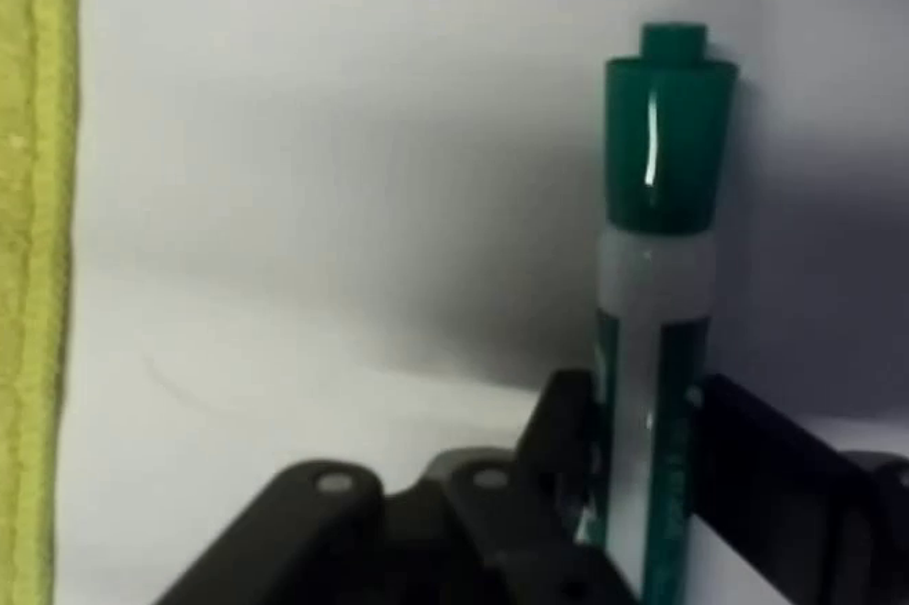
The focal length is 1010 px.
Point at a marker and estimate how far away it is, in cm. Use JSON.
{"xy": [668, 87], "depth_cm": 14.3}
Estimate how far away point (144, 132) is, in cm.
16.4
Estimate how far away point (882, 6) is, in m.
0.149
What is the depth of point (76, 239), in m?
0.171
